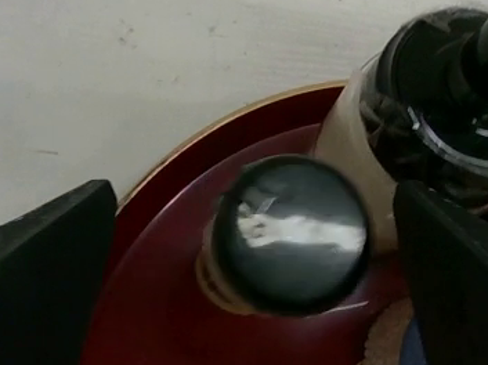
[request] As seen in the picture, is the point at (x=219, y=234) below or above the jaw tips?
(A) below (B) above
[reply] A
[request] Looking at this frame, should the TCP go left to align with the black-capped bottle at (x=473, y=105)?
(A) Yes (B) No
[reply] B
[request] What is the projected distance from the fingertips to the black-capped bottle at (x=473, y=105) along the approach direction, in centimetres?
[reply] 1.3 cm.
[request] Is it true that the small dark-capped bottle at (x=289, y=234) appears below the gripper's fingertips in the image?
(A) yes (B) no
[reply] A
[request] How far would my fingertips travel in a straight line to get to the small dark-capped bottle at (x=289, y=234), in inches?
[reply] 0.9 in.
